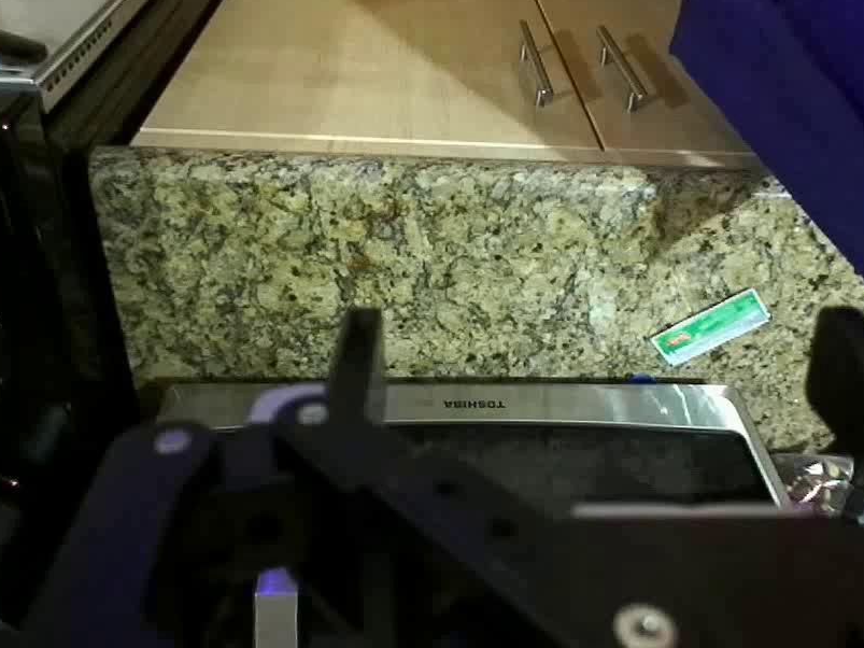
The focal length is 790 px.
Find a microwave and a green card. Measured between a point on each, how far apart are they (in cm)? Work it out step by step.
Microwave: at (558, 460), depth ≈ 61.1 cm
Green card: at (710, 326), depth ≈ 67.9 cm
Gap in the image plane ≈ 17.0 cm
Depth gap = 67.9 - 61.1 = 6.8 cm
Total distance = √(gap in the image plane² + depth gap²) = √(17.0² + 6.8²) = 18.3 cm
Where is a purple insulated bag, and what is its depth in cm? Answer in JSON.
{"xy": [836, 45], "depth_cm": 49.4}
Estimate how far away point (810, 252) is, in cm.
64.0
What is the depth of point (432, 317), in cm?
65.9
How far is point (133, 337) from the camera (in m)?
0.654
